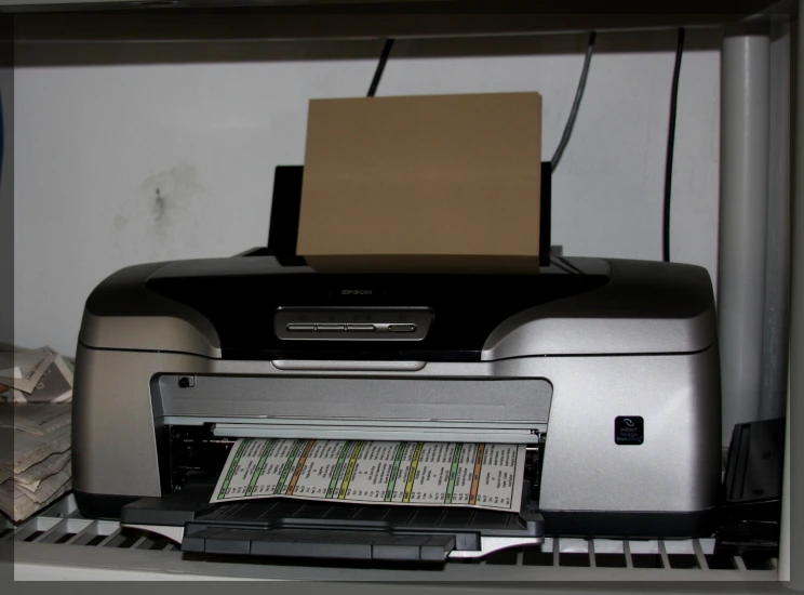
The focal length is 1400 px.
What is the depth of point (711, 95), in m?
1.37
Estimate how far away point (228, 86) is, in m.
1.44
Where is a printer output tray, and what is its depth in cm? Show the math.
Position in the image: (332, 529)
Edges: (121, 519), (543, 536)
Span in the image = sqrt((543 - 121)^2 + (536 - 519)^2) = 422 px
True span: about 30.7 cm
Distance from the camera = focal length * true span / span in the image = 1400 * 30.7 / 422 = 101.8 cm
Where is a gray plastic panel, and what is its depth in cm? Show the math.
Position in the image: (357, 397)
Edges: (156, 394), (548, 400)
Span in the image = sqrt((548 - 156)^2 + (400 - 394)^2) = 392 px
True span: about 30.4 cm
Distance from the camera = focal length * true span / span in the image = 1400 * 30.4 / 392 = 108.6 cm
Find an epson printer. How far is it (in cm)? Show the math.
Position in the image: (407, 384)
Edges: (78, 389), (715, 400)
Span in the image = sqrt((715 - 78)^2 + (400 - 389)^2) = 637 px
True span: about 48.8 cm
Distance from the camera = focal length * true span / span in the image = 1400 * 48.8 / 637 = 107.3 cm
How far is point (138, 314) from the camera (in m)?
1.10
